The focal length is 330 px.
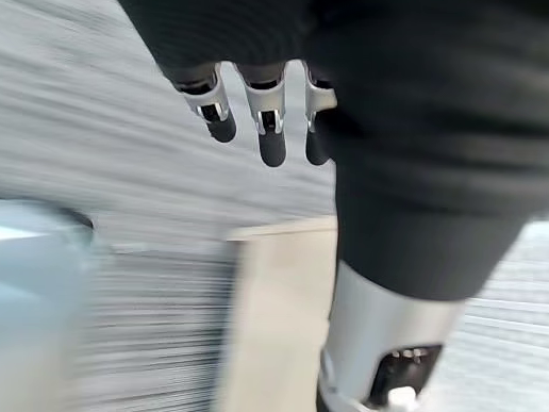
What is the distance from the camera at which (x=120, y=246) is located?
0.534 metres

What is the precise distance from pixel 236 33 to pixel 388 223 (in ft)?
0.161

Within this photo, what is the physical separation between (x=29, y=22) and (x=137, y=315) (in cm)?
43.3

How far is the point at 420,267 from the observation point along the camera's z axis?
6.0 cm

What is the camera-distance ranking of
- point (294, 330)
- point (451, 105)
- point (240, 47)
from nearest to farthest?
point (451, 105)
point (240, 47)
point (294, 330)

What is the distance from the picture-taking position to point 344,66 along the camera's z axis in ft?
0.176

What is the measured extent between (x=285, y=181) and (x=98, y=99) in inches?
13.54

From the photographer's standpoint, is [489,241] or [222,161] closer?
[489,241]

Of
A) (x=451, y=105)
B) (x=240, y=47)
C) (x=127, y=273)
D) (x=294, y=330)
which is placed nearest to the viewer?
(x=451, y=105)

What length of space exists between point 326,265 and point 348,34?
0.350 metres

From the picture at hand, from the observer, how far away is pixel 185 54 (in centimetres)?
8.3

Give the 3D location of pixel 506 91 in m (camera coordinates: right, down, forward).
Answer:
(0.033, -0.016, 0.045)

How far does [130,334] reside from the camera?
0.544 meters

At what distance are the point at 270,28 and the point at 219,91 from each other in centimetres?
8.4

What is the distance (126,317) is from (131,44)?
418 millimetres

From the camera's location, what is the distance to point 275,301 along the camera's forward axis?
45.1 centimetres

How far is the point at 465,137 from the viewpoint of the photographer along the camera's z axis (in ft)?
0.164

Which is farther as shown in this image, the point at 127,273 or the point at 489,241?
the point at 127,273

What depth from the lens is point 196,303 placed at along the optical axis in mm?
601

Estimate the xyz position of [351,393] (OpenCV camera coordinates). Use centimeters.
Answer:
(1.9, 4.6, 7.9)

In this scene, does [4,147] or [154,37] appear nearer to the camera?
[154,37]

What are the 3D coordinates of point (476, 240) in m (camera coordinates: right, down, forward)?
(0.036, 0.006, 0.057)

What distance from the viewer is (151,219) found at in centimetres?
55.6
